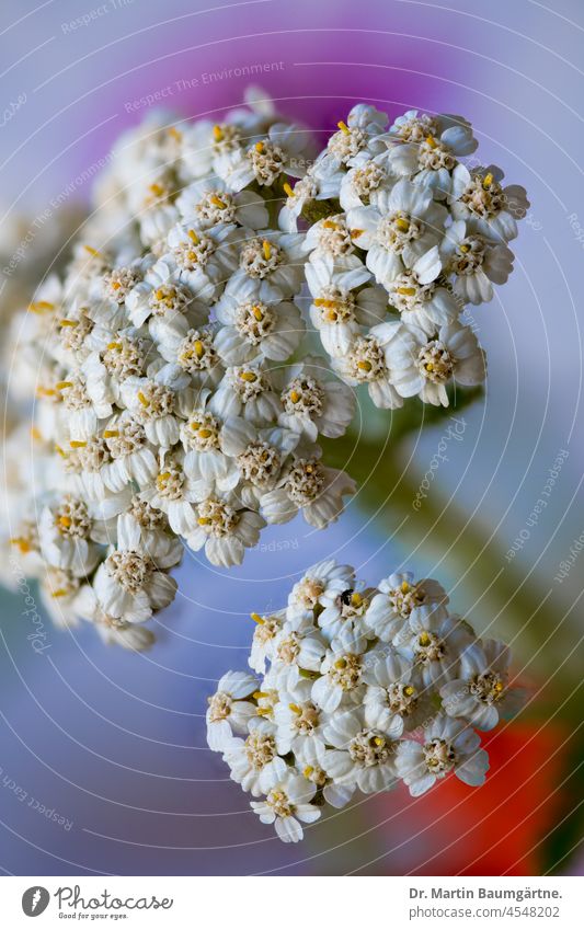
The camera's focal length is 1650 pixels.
Query: How far away from the viewer does the white flower seen at <136, 576> sit? A rough figure will do.
Result: 4 inches
